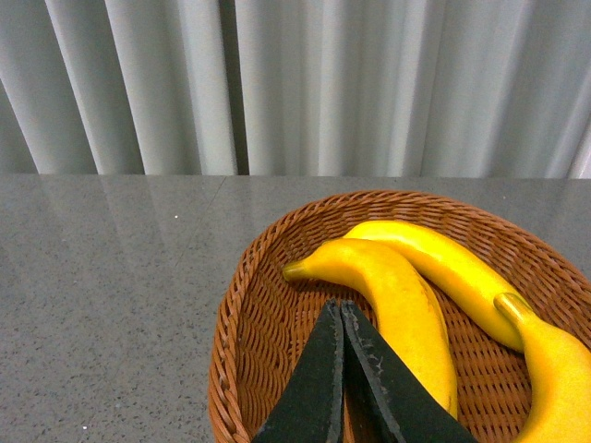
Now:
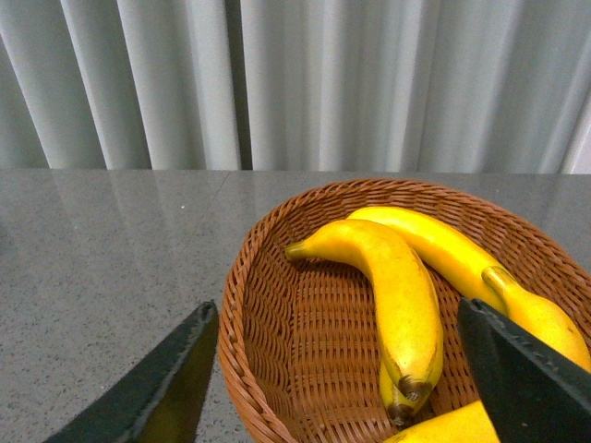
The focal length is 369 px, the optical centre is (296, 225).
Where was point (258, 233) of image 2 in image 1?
[253, 253]
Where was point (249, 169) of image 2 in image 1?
[246, 174]
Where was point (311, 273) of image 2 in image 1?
[310, 294]
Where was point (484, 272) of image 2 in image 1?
[496, 299]
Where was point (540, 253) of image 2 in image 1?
[556, 276]
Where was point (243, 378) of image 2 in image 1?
[234, 436]
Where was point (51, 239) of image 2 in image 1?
[36, 253]
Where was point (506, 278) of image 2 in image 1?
[521, 306]
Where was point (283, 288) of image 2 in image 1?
[280, 312]
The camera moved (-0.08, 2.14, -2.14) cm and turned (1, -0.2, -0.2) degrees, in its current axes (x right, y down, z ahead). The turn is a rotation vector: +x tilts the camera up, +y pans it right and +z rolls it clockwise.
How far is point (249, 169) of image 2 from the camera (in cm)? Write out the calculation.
Same point in image 1: (246, 174)
Lens distortion: small
Corrected for the turn = (246, 174) rotated by (-1, 0.2, 0.2) degrees = (248, 180)
Parallax in y = 180 - 169 = 11 px
Pixels from centre = 180 - 225 = -45 px
Depth = (focal length * move down - pixels from centre * move ahead) / parallax = (369 * 2.14 - (-45) * (-2.14)) / 11 = (789.66 - 96.3) / 11 = 693.36 / 11 = 63.0 cm
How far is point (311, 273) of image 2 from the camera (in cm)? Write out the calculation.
Same point in image 1: (310, 294)
Lens distortion: small
Corrected for the turn = (310, 294) rotated by (-1, 0.2, 0.2) degrees = (311, 301)
Parallax in y = 301 - 273 = 28 px
Pixels from centre = 301 - 225 = 76 px
Depth = (focal length * move down - pixels from centre * move ahead) / parallax = (369 * 2.14 - 76 * (-2.14)) / 28 = (789.66 - (-162.64)) / 28 = 952.3 / 28 = 34.0 cm
